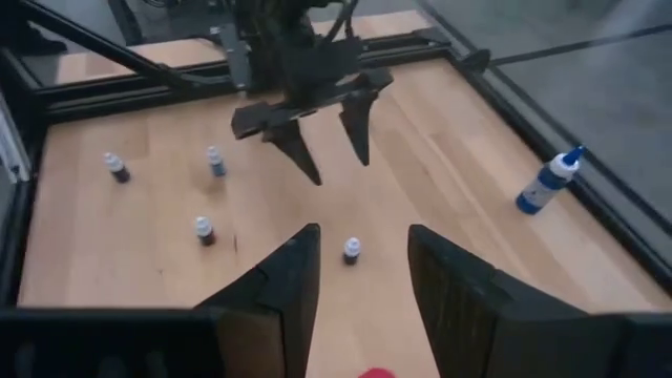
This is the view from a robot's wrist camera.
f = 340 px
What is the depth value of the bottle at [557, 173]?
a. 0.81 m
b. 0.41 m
b
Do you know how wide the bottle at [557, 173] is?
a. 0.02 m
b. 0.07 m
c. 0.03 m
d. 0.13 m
c
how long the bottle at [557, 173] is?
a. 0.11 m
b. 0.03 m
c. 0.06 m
a
